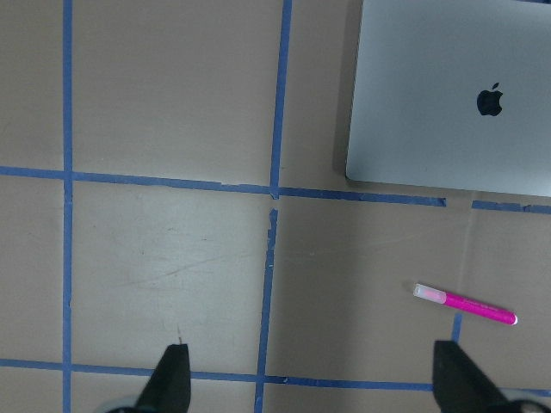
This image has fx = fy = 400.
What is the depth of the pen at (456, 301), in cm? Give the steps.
Actual span ≈ 13.7 cm
Opposite edges: (414, 288), (517, 320)
Apparent span = √((517 − 414)² + (320 − 288)²) = 108 px
Distance from the camera = focal length × actual span ÷ apparent span = 400 × 13.7 ÷ 108 = 50.7 cm
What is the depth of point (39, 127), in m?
0.457
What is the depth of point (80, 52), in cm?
44.6
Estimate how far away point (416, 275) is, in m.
0.491
